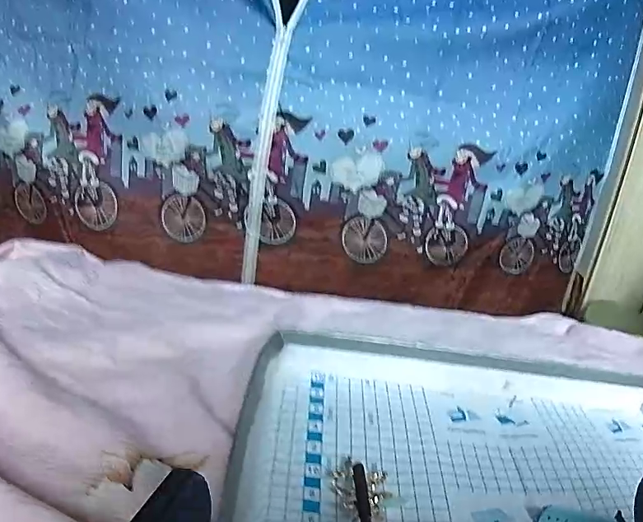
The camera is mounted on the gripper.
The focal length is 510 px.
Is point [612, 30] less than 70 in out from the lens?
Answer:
yes
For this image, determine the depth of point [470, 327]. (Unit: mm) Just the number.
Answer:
507
